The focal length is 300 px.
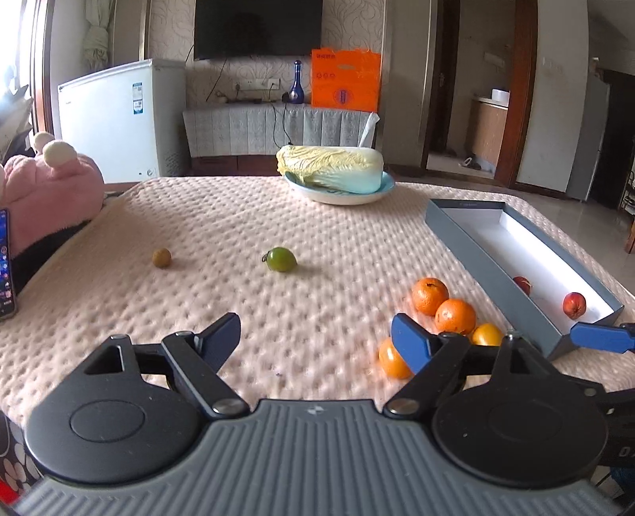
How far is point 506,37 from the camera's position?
2406mm

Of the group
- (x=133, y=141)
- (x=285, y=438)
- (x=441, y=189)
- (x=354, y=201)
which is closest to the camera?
(x=285, y=438)

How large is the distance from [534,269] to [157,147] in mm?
1835

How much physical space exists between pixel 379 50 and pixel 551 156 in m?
1.95

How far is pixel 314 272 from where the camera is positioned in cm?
33.1

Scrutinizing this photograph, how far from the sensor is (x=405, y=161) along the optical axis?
2.20 m

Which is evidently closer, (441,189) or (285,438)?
(285,438)

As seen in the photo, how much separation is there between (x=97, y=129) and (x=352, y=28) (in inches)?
73.12

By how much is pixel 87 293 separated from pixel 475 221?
1.896ft

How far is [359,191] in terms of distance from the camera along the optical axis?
1.668 ft

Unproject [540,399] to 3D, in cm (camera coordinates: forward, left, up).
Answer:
(4.9, -5.3, -3.6)

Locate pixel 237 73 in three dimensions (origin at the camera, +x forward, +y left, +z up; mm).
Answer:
(1841, 583, 1280)

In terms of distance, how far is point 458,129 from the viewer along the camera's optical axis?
3.13 metres

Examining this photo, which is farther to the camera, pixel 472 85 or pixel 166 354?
pixel 472 85

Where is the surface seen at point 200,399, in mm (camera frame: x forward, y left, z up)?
(60, 28, -36)

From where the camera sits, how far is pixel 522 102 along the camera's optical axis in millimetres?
1899

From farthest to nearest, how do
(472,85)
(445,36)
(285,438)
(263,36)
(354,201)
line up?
(472,85)
(445,36)
(263,36)
(354,201)
(285,438)

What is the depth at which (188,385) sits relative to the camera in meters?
0.07

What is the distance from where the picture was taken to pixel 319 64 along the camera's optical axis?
4.867 feet

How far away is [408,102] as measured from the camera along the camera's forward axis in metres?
1.94

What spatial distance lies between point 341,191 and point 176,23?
2.21m

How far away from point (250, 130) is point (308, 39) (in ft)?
2.61

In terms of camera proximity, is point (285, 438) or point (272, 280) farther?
point (272, 280)
